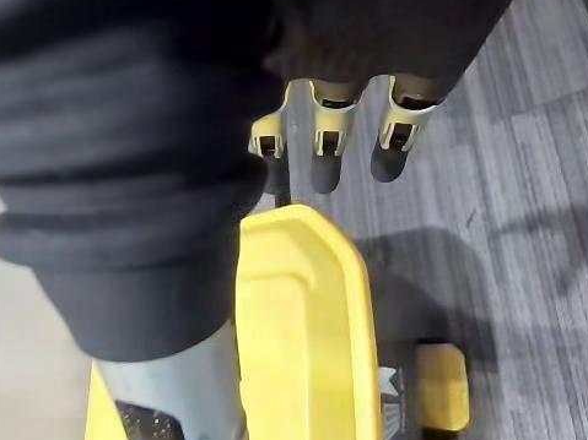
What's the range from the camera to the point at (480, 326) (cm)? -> 56.3 cm
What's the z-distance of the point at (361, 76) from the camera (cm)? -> 8.8 cm
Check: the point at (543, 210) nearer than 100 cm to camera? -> Yes
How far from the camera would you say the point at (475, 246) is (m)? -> 0.598 m
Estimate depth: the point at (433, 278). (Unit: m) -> 0.621 m
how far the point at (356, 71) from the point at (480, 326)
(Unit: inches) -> 22.9 in
